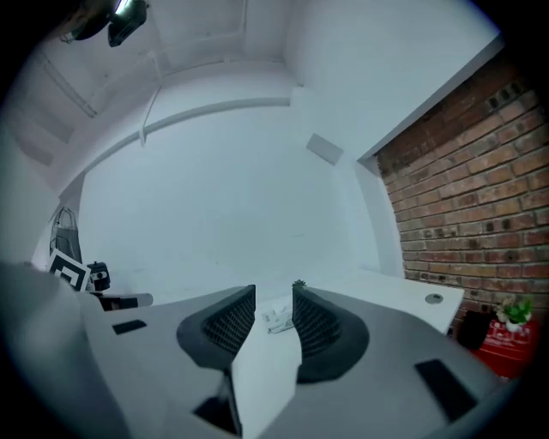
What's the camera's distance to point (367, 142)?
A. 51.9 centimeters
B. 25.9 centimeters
A.
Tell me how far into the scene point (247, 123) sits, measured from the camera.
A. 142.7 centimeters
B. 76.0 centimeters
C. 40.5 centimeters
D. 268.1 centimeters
B.
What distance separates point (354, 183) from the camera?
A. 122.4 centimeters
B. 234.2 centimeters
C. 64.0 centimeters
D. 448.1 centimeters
C.
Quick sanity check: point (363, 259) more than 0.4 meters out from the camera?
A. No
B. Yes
B.
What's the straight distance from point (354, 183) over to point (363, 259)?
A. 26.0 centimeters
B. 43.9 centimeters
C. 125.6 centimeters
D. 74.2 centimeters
B.
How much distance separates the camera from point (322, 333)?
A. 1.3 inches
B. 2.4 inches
B.
